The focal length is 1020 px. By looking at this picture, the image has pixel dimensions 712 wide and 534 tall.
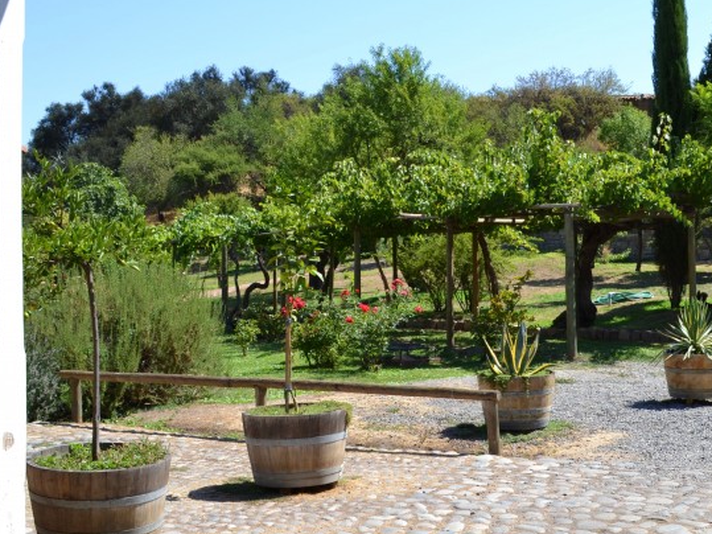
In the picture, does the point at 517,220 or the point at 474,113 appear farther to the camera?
the point at 474,113

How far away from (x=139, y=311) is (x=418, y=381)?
3.83 meters

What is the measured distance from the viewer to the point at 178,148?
51.7 metres

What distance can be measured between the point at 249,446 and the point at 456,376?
22.9 feet

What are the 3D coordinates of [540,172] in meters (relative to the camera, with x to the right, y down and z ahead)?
(2.85, -1.46, 15.47)

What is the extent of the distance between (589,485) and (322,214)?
1167 cm

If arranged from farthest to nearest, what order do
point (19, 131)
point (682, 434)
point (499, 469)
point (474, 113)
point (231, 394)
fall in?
point (474, 113) > point (231, 394) > point (682, 434) > point (499, 469) > point (19, 131)

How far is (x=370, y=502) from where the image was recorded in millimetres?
6626

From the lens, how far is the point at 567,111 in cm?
4519

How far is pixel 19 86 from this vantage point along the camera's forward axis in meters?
3.58

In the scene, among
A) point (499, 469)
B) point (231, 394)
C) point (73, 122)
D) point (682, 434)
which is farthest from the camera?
point (73, 122)

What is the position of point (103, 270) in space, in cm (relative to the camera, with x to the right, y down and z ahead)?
(-277, 4, 1165)

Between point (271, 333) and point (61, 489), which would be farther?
point (271, 333)

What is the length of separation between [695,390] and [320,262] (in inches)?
483

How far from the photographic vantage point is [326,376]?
46.7 feet

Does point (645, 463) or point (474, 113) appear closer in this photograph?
point (645, 463)

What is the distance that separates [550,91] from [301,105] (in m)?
18.2

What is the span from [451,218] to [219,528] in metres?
10.6

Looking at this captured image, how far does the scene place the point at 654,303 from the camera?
2147 centimetres

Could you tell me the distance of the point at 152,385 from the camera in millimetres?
11361

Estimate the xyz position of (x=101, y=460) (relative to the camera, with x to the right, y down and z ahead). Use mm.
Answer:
(-1329, 1019, 5522)

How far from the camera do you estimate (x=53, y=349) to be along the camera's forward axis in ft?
35.2

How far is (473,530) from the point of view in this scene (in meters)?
5.85
